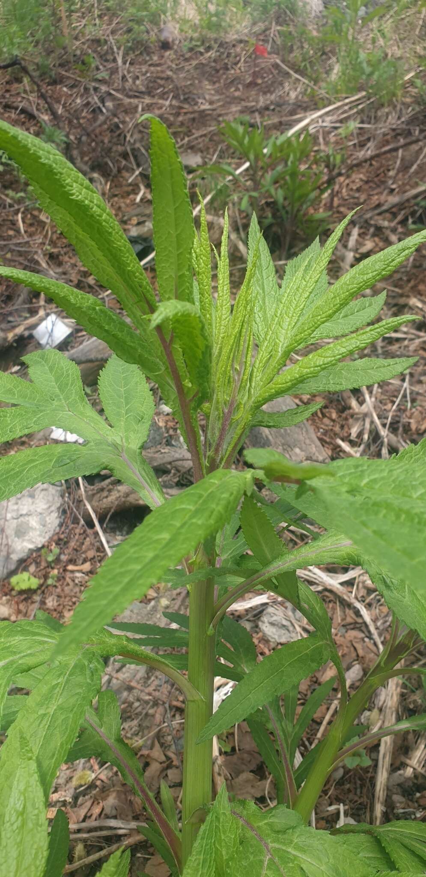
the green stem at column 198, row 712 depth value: 39.6 centimetres
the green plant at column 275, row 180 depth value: 123.3 centimetres
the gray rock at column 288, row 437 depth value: 85.7 centimetres
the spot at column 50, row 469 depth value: 39.5 centimetres
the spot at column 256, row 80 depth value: 178.4 centimetres
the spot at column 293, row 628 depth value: 72.8 centimetres
